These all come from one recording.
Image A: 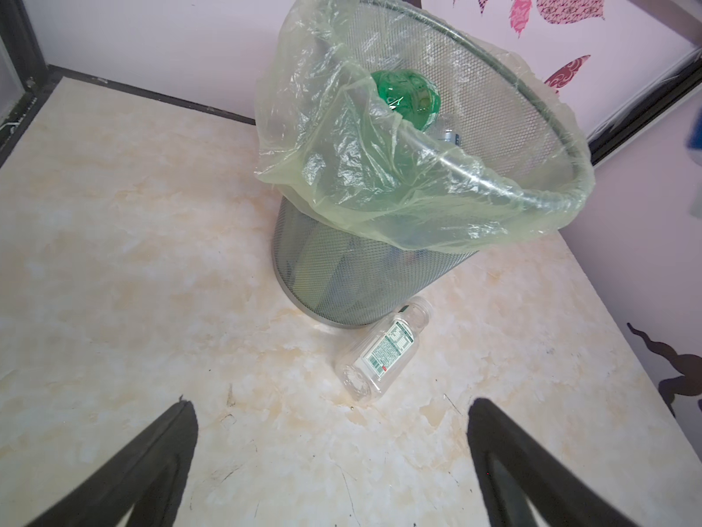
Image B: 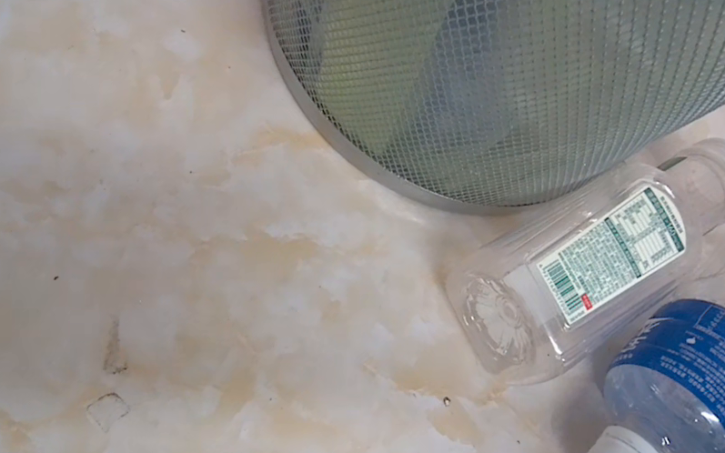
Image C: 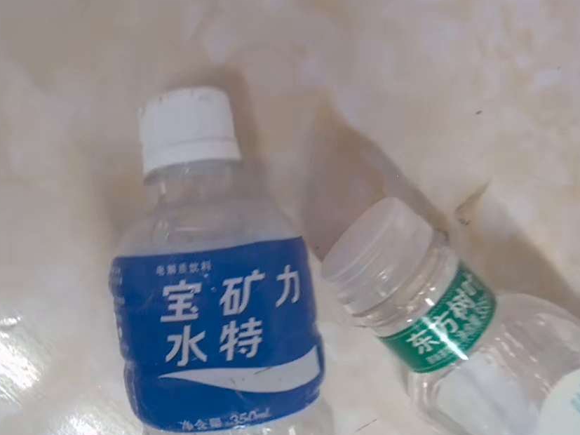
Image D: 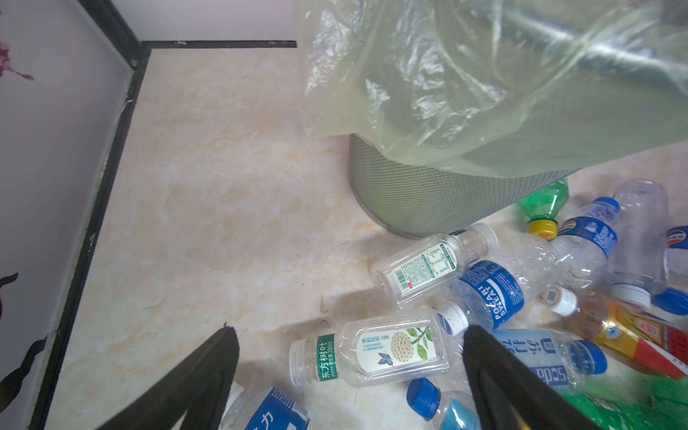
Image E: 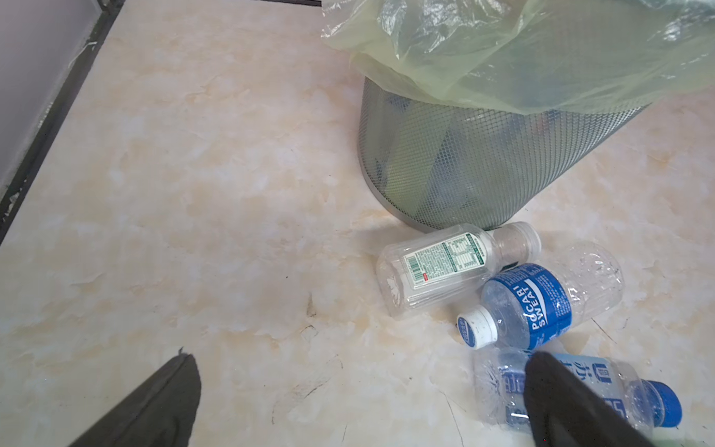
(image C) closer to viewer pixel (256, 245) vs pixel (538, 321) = Pixel (256, 245).
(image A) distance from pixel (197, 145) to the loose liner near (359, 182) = 413mm.
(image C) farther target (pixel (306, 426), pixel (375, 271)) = Pixel (375, 271).
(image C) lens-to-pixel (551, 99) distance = 224mm.
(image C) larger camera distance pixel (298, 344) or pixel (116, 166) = Pixel (116, 166).
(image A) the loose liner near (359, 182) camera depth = 174mm.
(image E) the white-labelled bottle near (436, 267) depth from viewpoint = 309mm.
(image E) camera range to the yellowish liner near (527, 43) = 151mm.
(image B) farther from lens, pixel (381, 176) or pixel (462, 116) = Pixel (381, 176).
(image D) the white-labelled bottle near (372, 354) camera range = 237mm.
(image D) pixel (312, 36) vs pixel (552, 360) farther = Pixel (552, 360).
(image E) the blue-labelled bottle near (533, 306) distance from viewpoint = 302mm.
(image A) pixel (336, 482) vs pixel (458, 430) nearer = Pixel (336, 482).
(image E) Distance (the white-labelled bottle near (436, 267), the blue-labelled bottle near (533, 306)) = 85mm.
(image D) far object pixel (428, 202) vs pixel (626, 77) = Pixel (428, 202).
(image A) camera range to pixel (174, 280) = 346mm.
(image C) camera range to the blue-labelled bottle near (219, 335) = 120mm.
